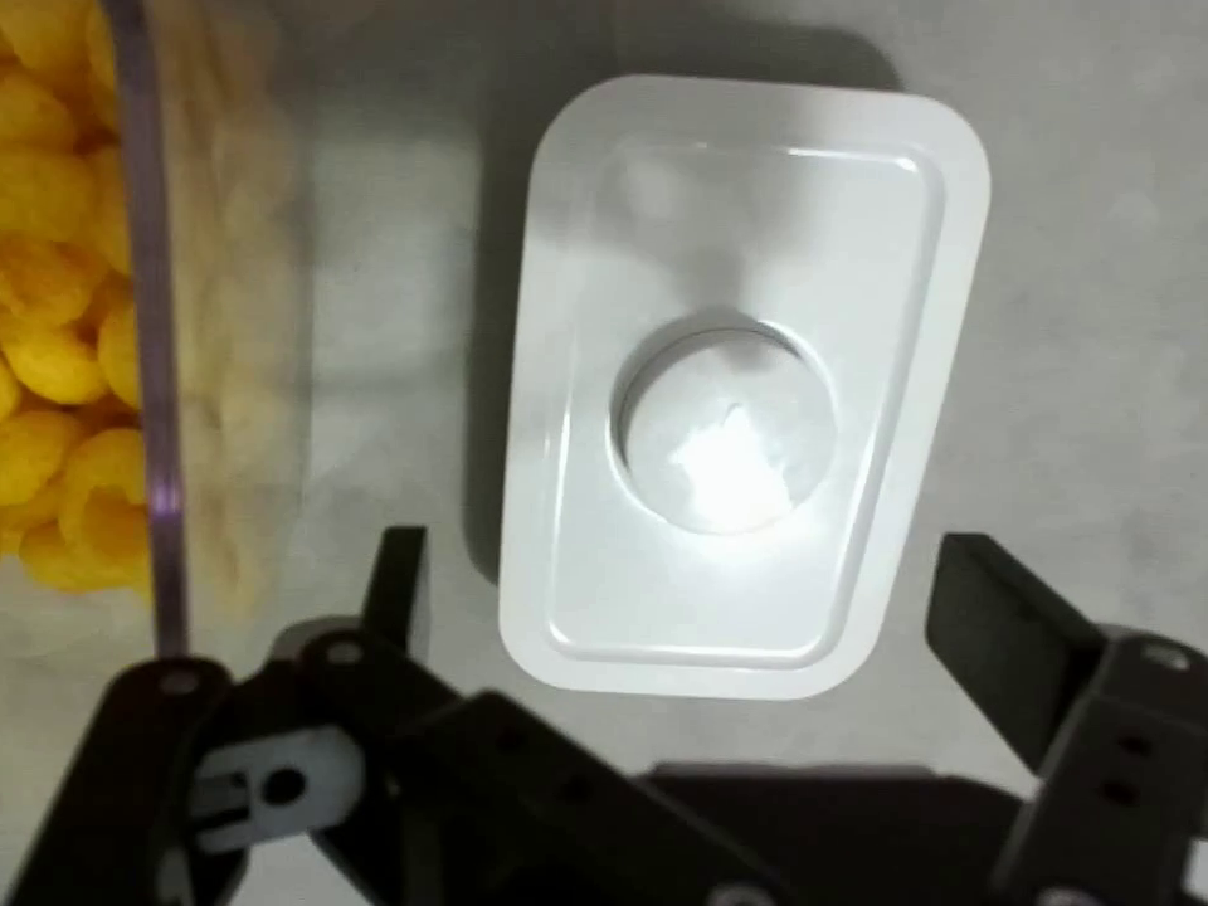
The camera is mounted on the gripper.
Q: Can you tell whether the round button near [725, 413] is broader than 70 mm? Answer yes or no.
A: no
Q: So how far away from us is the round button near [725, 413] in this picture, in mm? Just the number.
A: 233
